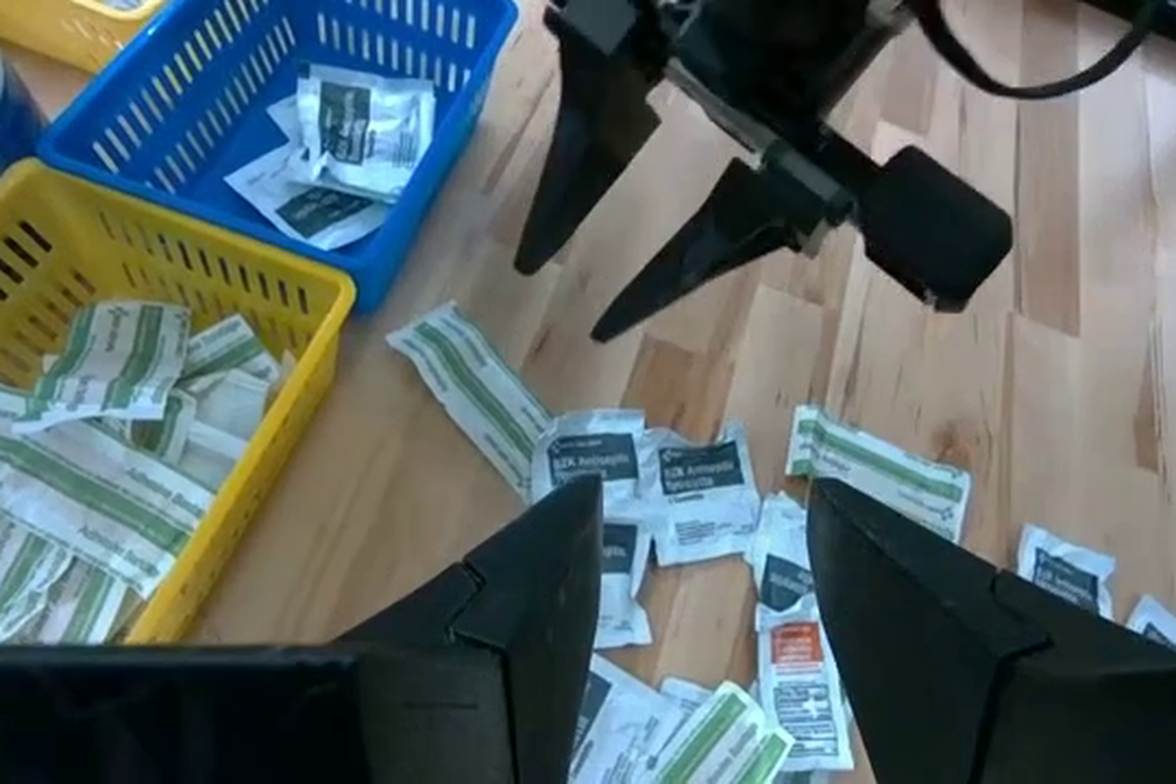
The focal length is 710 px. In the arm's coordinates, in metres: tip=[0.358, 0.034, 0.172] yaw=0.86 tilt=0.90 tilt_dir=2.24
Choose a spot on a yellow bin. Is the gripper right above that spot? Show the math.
Yellow bin: pixel (62, 247)
Where the gripper would land: (574, 680)
Offset right in the image: about -0.189 m
Offset up in the image: about 0.128 m
Image right, in the arm's axes = (cos(yaw), sin(yaw)) = (cos(0.86), sin(0.86)) = (0.652, 0.758)
Image up, in the arm's axes = (-sin(yaw), cos(yaw)) = (-0.758, 0.652)
Move = offset right * image right + offset up * image up = -0.189 * (0.652, 0.758) + 0.128 * (-0.758, 0.652) = (-0.220, -0.060) m
Target = tip + move = (0.358, 0.034) + (-0.220, -0.060) = (0.138, -0.026) m
Length of the move = sqrt((-0.220)^2 + (-0.060)^2) = 0.228 m
Lined up (within 0.02 m)? 0.228 >= 0.02, so no
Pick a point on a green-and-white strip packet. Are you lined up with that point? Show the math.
Green-and-white strip packet: pixel (917, 486)
Where the gripper would land: (574, 680)
Offset right in the image: about 0.148 m
Offset up in the image: about 0.084 m
Image right, in the arm's axes = (cos(yaw), sin(yaw)) = (cos(0.86), sin(0.86)) = (0.652, 0.758)
Image up, in the arm's axes = (-sin(yaw), cos(yaw)) = (-0.758, 0.652)
Move = offset right * image right + offset up * image up = 0.148 * (0.652, 0.758) + 0.084 * (-0.758, 0.652) = (0.033, 0.167) m
Target = tip + move = (0.358, 0.034) + (0.033, 0.167) = (0.391, 0.201) m
Length of the move = sqrt(0.033^2 + 0.167^2) = 0.170 m
Lined up (within 0.02 m)? 0.170 >= 0.02, so no
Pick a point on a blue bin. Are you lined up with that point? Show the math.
Blue bin: pixel (168, 123)
Where the gripper would land: (574, 680)
Offset right in the image: about -0.172 m
Offset up in the image: about 0.187 m
Image right, in the arm's axes = (cos(yaw), sin(yaw)) = (cos(0.86), sin(0.86)) = (0.652, 0.758)
Image up, in the arm's axes = (-sin(yaw), cos(yaw)) = (-0.758, 0.652)
Move = offset right * image right + offset up * image up = -0.172 * (0.652, 0.758) + 0.187 * (-0.758, 0.652) = (-0.254, -0.008) m
Target = tip + move = (0.358, 0.034) + (-0.254, -0.008) = (0.104, 0.026) m
Length of the move = sqrt((-0.254)^2 + (-0.008)^2) = 0.254 m
Lined up (within 0.02 m)? 0.254 >= 0.02, so no
